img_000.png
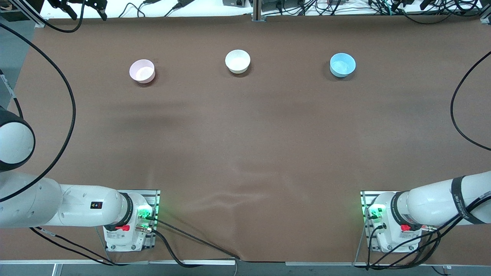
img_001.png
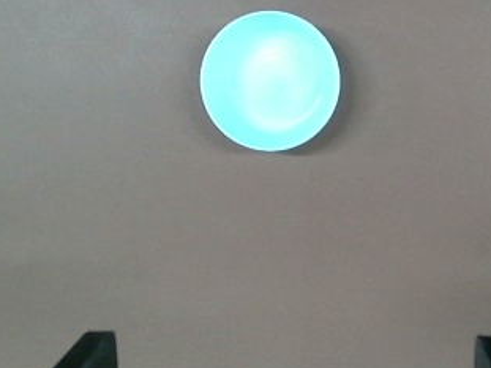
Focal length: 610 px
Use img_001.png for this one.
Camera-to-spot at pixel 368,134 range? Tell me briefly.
Approximately 553 mm.
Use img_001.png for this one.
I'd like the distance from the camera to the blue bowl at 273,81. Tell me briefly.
That's 559 mm.
